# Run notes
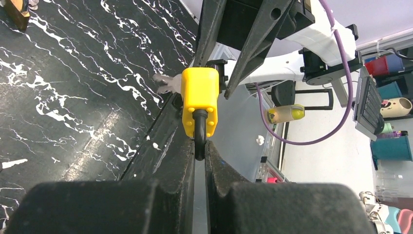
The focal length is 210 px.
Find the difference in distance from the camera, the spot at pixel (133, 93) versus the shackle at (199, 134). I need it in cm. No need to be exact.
39cm
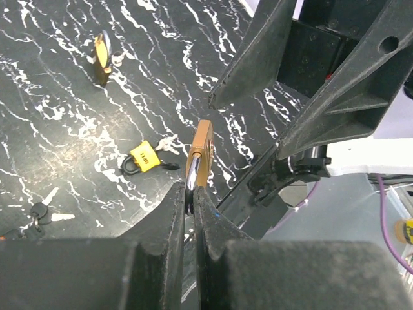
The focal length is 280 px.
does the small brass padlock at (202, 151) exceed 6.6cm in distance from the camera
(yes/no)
yes
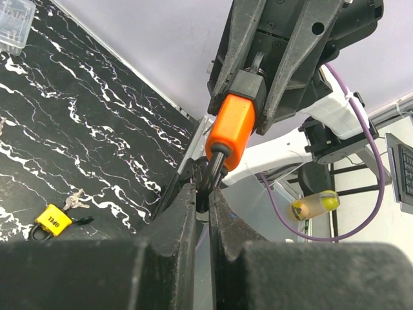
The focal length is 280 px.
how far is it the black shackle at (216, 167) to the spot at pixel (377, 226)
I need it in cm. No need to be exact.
273cm
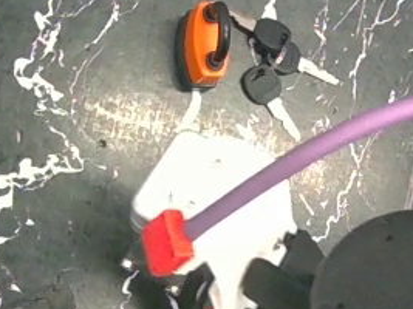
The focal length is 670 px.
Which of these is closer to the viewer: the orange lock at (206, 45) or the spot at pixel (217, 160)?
the spot at pixel (217, 160)
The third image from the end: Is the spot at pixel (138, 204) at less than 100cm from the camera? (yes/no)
yes
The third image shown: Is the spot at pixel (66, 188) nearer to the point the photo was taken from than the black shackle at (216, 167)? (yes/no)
no
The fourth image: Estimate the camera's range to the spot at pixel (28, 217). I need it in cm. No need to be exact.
39cm
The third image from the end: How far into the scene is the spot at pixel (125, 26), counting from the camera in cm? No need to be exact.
55cm
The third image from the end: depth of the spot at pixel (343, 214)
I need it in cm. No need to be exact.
73cm
